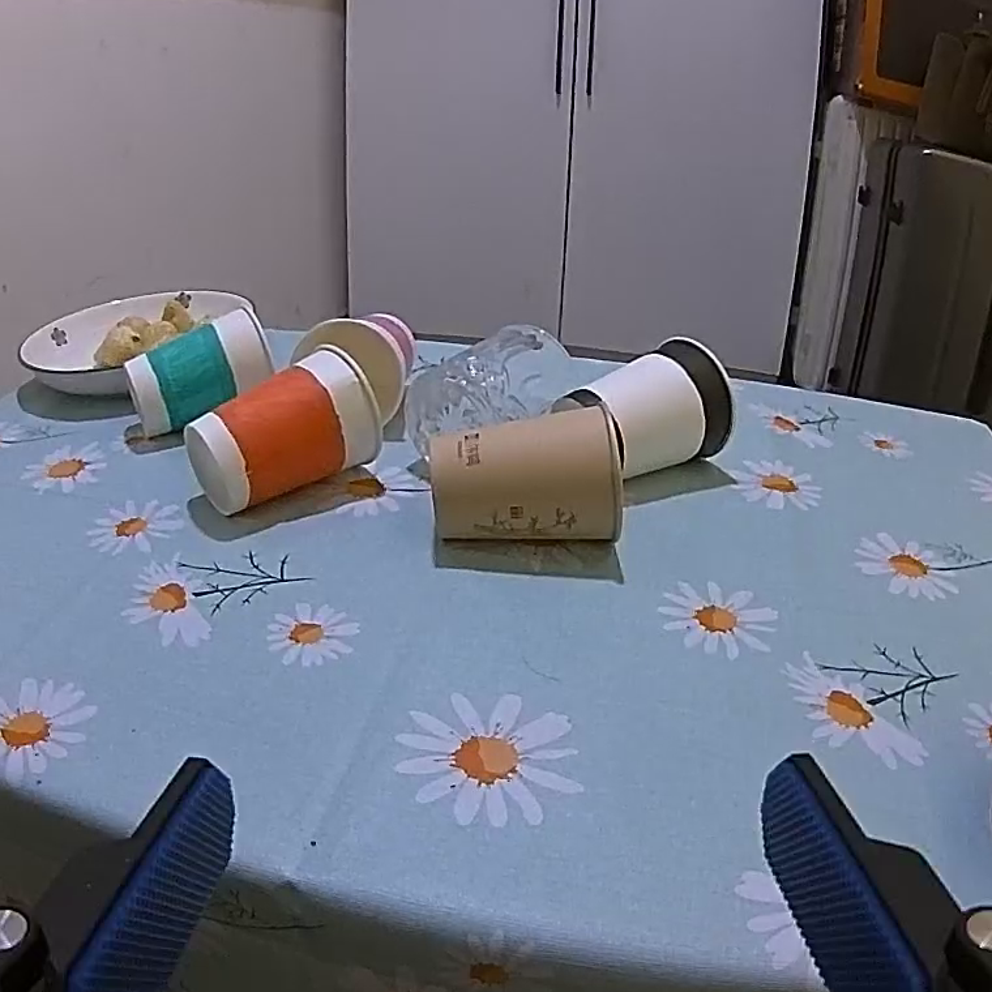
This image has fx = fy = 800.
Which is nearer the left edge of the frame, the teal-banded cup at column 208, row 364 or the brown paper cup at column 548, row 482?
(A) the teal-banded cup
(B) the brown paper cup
A
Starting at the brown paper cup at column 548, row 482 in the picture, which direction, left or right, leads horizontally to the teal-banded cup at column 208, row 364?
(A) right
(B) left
B
